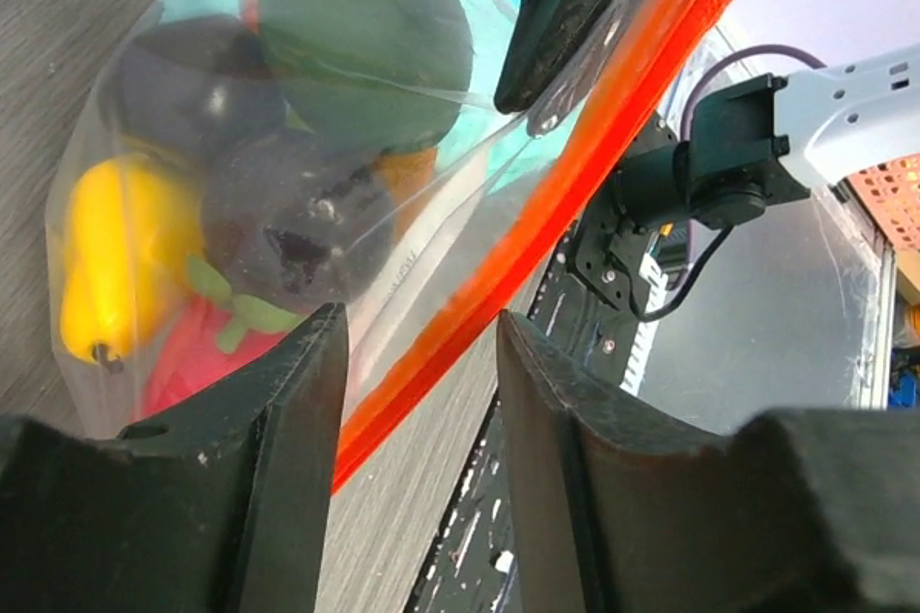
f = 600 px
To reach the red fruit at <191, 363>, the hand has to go left.
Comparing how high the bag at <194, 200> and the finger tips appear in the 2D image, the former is higher.
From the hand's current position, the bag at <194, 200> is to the left.
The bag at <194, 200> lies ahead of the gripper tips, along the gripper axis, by 6 centimetres.
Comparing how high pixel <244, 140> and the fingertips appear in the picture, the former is higher.
